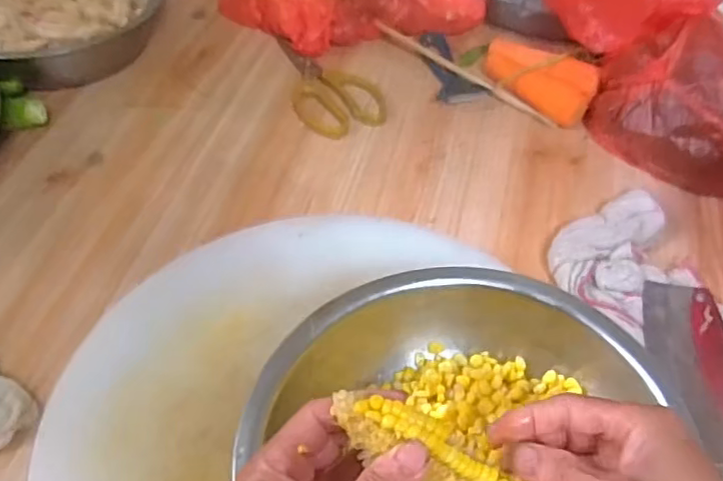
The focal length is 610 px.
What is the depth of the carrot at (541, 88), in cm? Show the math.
Edge pixels: (485, 59), (592, 100)
True size: about 14.1 cm
Size in pixels = sqrt((592 - 485)^2 + (100 - 59)^2) = 115 px
Distance from the camera = focal length * true size / size in pixels = 610 * 14.1 / 115 = 74.8 cm
